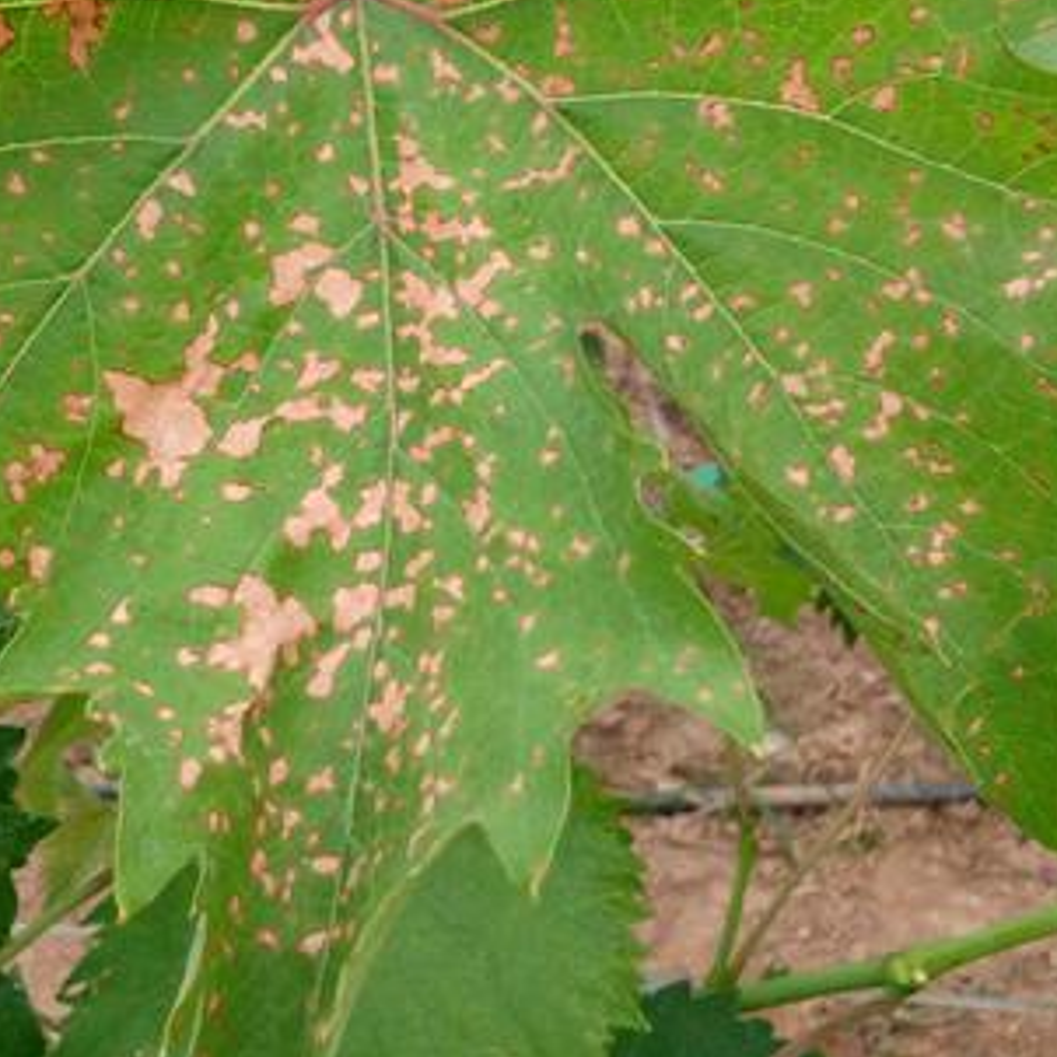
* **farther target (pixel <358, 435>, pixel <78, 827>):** Pixel <78, 827>
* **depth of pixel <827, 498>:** 0.451 meters
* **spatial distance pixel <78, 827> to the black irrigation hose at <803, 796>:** 0.447 meters
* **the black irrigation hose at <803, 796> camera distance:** 0.955 meters
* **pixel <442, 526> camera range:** 0.443 meters
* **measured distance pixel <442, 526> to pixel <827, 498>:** 0.063 meters
